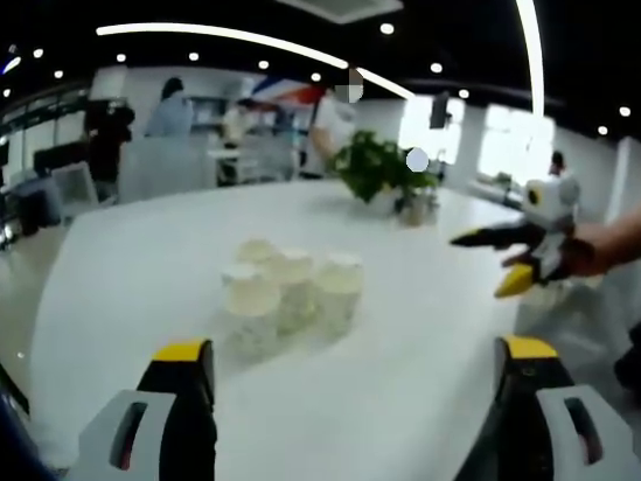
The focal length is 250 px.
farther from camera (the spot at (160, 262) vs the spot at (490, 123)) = the spot at (490, 123)
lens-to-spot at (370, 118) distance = 556.4 cm
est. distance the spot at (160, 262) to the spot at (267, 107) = 526.9 cm
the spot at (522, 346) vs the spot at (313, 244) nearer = the spot at (522, 346)
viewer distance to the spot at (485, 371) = 26.0 cm
